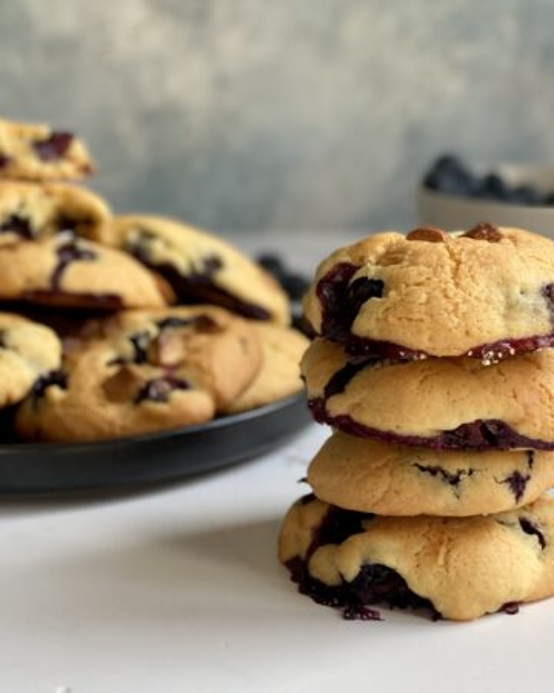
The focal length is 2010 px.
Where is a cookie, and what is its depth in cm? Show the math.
Pixel: (145, 378)
Edge pixels: (16, 424), (256, 341)
Span in pixels = sqrt((256 - 16)**2 + (424 - 341)**2) = 254 px
Actual span ~ 7.6 cm
Distance = focal length * actual span / span in pixels = 2010 * 7.6 / 254 = 60.1 cm
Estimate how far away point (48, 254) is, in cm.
62.4
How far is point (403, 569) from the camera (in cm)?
49.9
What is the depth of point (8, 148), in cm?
66.4
